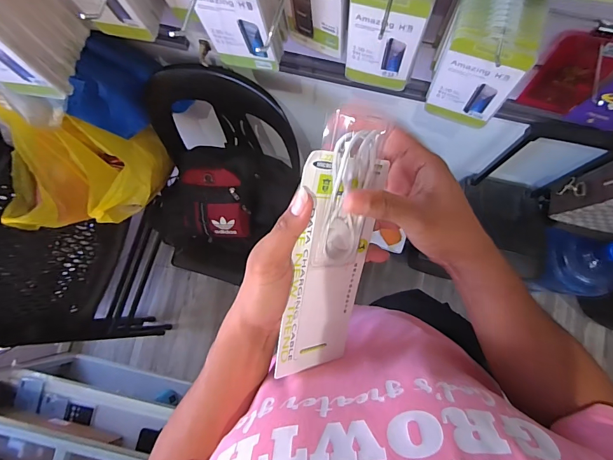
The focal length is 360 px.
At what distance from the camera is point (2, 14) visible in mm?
465

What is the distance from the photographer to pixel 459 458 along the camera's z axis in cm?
21.2

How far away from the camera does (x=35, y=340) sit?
0.98 metres

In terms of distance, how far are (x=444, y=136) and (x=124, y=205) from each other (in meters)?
0.78

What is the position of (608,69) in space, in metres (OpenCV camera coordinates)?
(0.424, -0.225, 0.478)

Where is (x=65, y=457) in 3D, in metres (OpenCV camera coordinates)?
(-0.560, 0.535, 0.878)

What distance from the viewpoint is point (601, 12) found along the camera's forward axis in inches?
16.85

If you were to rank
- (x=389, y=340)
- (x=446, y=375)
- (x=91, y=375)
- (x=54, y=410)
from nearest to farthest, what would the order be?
(x=446, y=375) < (x=389, y=340) < (x=54, y=410) < (x=91, y=375)

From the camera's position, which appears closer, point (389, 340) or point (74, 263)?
point (389, 340)

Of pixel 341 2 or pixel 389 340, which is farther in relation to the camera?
pixel 341 2

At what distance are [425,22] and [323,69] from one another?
0.29 metres

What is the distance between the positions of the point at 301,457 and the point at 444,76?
43.3cm

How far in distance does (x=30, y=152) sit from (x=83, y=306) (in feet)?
1.71

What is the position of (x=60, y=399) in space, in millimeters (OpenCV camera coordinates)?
(-731, 509, 1125)

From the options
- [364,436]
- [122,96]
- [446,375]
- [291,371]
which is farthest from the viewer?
[122,96]

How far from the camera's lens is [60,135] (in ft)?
2.59

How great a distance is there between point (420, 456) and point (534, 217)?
0.98m

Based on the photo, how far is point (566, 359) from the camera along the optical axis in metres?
0.32

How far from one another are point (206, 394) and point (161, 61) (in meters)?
0.80

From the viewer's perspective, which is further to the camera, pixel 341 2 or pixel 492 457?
pixel 341 2

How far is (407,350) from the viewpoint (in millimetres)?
344

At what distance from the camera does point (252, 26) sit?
0.47m

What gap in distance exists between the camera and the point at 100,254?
1.15m
